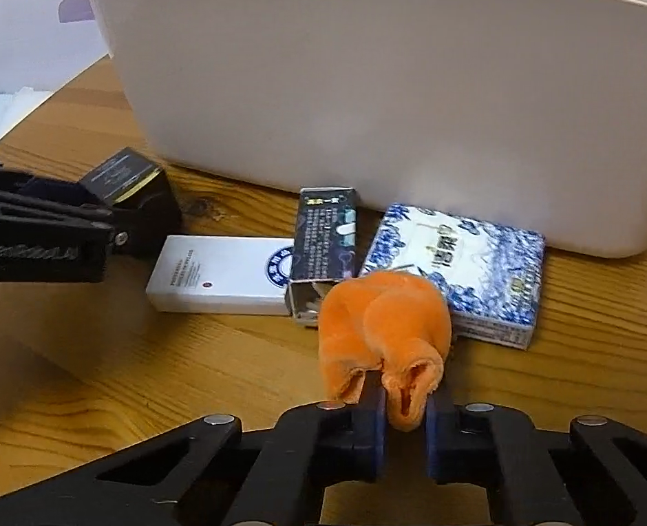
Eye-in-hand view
Estimate how far from the lens the surface at <480, 217> is.
Options: 20 cm | 32 cm | 7 cm | 12 cm

20 cm

In three-dimensional space, how far apart are the surface at <566, 54> and the surface at <360, 147>?
Options: 9 cm | 30 cm | 16 cm

9 cm

Is the surface at <131, 101> at a shallower depth than the surface at <556, 23>?
Options: No | Yes

No

